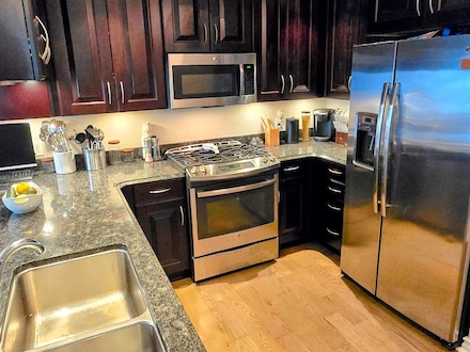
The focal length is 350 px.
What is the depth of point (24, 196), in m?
1.862
